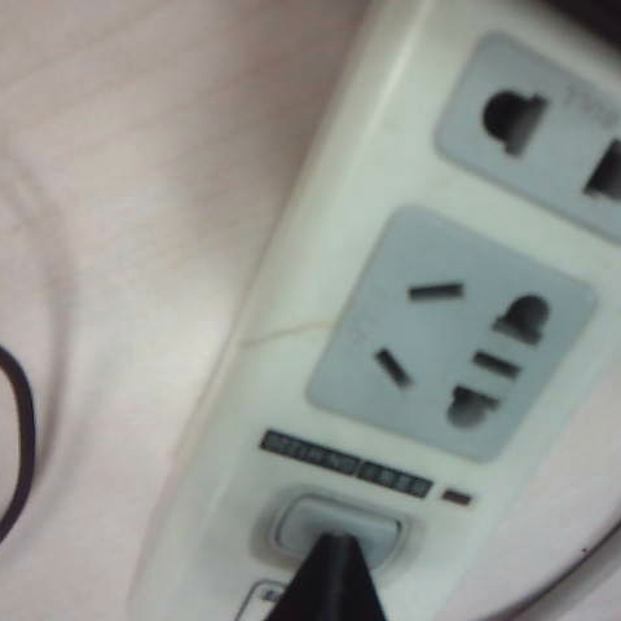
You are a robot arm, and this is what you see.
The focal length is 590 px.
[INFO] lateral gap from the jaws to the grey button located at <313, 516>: 4 millimetres left
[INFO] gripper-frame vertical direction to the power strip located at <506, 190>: up
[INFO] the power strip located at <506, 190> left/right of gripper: right
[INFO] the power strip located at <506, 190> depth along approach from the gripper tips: 13 millimetres
